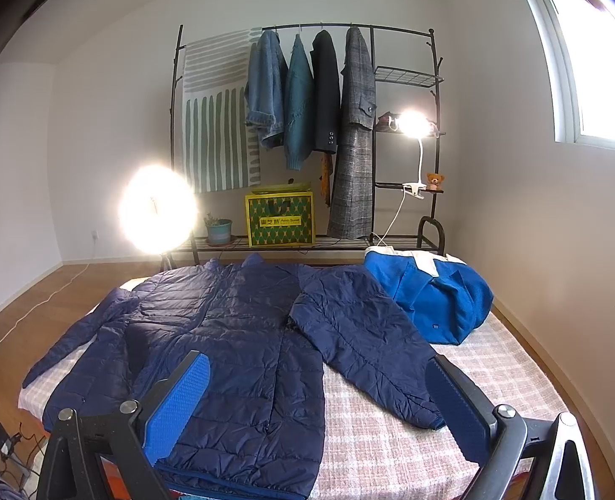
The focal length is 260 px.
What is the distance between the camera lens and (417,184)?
111.9 centimetres

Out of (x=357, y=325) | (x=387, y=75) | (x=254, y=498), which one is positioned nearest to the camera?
(x=254, y=498)

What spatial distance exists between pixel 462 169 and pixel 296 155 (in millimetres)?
1178

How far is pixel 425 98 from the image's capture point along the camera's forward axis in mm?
1200

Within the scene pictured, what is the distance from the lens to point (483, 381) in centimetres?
34.6

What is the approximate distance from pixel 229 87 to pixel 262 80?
33.6 centimetres

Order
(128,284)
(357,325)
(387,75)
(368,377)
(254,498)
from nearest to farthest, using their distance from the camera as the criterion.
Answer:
(254,498), (368,377), (357,325), (128,284), (387,75)

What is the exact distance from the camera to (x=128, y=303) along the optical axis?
608mm

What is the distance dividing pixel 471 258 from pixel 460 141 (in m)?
0.800

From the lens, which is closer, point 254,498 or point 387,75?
point 254,498

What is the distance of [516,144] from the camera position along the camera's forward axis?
921 mm

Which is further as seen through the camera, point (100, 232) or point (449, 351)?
point (100, 232)

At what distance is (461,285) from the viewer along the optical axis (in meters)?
0.541

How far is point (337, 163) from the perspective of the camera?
105.6cm

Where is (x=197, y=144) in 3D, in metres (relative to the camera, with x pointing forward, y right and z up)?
(1.245, -0.590, 0.579)

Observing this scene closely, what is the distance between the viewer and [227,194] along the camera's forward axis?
1436mm

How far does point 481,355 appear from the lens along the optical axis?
0.415 meters

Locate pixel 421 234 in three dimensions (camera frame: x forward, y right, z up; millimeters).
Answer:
(1475, 683, 103)

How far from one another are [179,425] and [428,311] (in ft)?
1.792

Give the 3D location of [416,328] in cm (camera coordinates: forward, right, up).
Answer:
(47.1, 21.8, -15.3)

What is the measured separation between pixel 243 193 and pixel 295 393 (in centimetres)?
126.3

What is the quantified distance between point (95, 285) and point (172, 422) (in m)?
2.133

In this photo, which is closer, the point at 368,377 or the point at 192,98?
the point at 368,377
